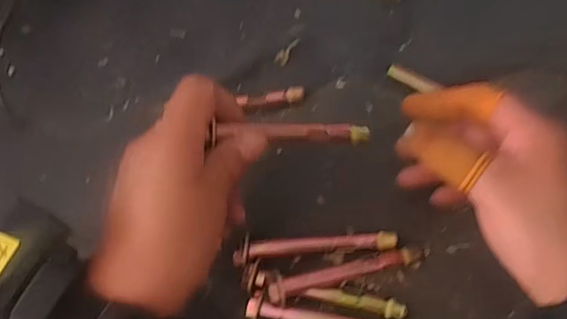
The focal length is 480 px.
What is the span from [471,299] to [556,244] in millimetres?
92

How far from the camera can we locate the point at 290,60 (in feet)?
1.26

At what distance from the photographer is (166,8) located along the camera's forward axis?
41.6cm

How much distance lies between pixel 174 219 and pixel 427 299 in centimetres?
17.0

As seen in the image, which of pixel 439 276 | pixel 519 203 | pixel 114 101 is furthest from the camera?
pixel 114 101

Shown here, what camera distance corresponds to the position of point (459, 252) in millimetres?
311

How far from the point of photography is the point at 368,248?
0.31m

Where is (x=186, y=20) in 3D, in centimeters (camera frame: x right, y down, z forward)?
(-8.0, -11.5, 41.0)

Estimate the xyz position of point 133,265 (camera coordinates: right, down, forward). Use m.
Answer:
(-0.070, 0.050, 0.226)

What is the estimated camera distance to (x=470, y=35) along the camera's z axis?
39.3cm

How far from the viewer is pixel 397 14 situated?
1.309ft

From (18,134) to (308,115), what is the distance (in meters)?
0.23

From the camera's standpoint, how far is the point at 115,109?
38.0 cm

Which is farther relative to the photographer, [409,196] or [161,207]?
[409,196]

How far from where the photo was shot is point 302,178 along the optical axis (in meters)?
0.34

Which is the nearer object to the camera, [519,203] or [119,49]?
[519,203]

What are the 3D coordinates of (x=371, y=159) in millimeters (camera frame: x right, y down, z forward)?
(61, 0, 329)

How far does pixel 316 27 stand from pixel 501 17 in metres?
0.15

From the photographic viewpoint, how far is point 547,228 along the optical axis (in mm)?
220

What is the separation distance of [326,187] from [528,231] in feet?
0.46

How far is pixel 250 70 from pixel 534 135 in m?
0.22

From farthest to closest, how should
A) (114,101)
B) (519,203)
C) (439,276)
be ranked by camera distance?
(114,101) → (439,276) → (519,203)

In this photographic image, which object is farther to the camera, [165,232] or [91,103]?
[91,103]
